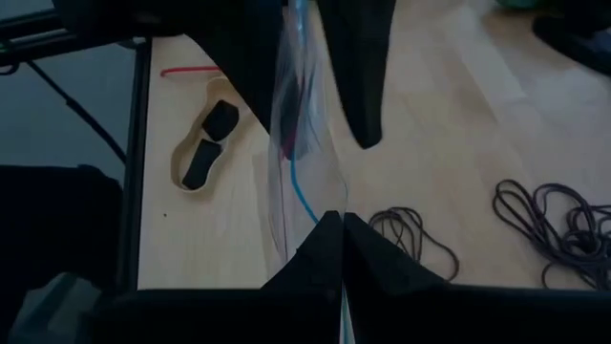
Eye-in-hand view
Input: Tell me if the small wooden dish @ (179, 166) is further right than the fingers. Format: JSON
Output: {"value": false}
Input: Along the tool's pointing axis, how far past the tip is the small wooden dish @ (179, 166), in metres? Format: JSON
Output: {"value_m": 0.208}
